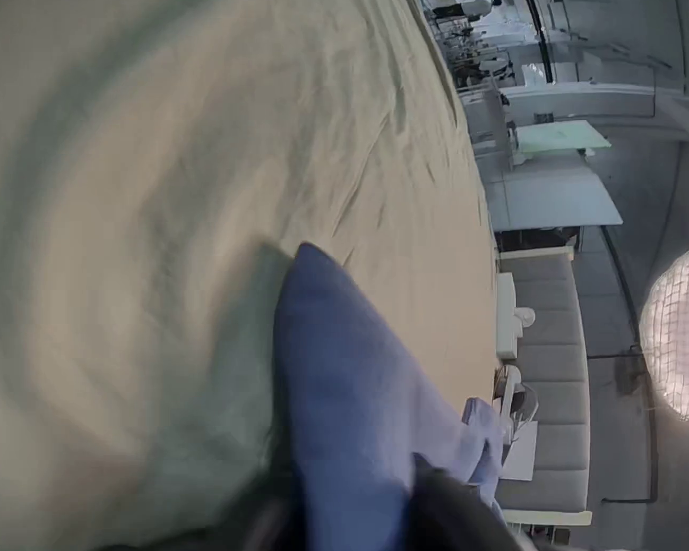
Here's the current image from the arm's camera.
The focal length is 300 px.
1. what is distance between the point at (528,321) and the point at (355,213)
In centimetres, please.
99.0 centimetres
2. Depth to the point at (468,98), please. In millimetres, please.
4952 millimetres
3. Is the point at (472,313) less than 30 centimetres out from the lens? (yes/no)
no
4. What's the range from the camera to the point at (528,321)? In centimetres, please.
89.8 centimetres
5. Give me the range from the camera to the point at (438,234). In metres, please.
0.307 metres
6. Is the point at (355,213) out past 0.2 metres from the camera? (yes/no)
no
